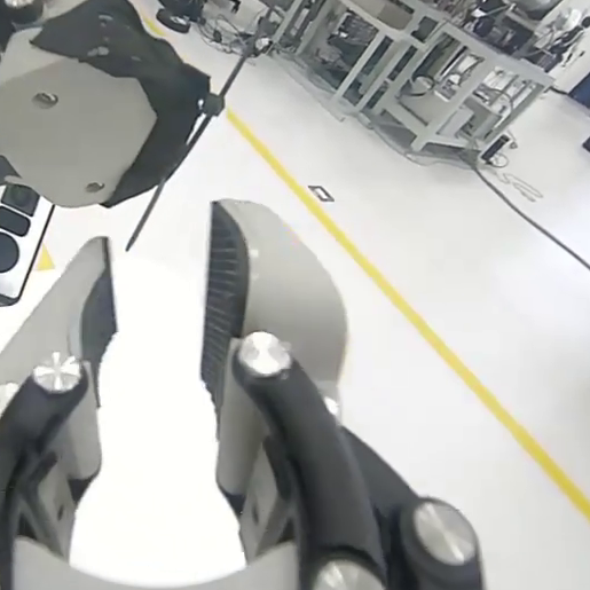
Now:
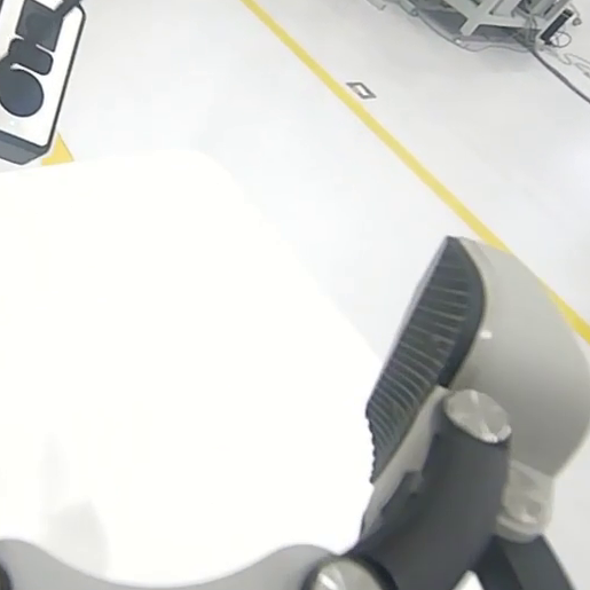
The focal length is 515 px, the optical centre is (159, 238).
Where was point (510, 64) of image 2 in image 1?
[455, 179]
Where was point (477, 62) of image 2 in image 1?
[426, 175]
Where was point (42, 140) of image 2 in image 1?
[15, 293]
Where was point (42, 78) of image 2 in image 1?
[20, 239]
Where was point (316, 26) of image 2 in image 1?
[283, 131]
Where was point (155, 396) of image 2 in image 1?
[99, 515]
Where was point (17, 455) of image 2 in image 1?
out of view
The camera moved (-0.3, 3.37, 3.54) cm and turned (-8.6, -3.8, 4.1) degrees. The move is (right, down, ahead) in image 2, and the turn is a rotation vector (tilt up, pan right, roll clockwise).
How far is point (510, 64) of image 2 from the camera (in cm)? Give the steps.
Match in image 1: (455, 179)
Lens distortion: small
With the camera's turn undone = (455, 179) rotated by (8.6, 3.8, -4.1) degrees = (505, 70)
Parallax in y = 70 - 64 = 6 px, too small to triangulate
Estimated depth ≈ 335.2 cm
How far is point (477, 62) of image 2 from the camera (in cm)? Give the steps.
Match in image 1: (426, 175)
Lens distortion: small
With the camera's turn undone = (426, 175) rotated by (8.6, 3.8, -4.1) degrees = (473, 68)
Parallax in y = 68 - 62 = 6 px, too small to triangulate
Estimated depth ≈ 318.6 cm
